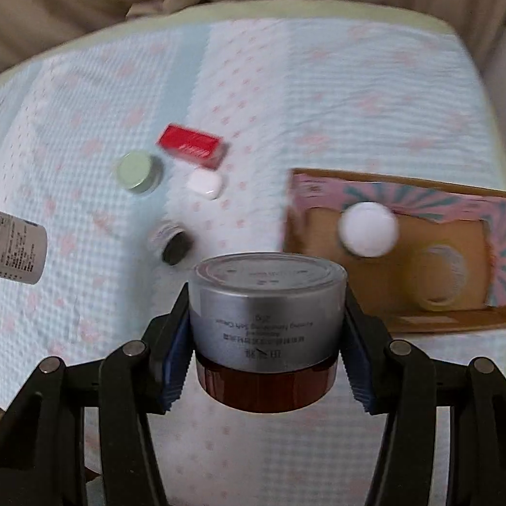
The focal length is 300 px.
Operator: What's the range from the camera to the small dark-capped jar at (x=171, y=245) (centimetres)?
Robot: Approximately 38.7 centimetres
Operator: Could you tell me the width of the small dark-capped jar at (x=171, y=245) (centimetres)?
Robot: Approximately 5.6 centimetres
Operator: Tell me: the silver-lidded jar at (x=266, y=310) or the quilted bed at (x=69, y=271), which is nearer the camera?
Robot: The silver-lidded jar
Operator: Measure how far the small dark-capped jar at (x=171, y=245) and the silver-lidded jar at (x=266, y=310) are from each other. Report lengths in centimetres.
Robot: Approximately 33.3 centimetres
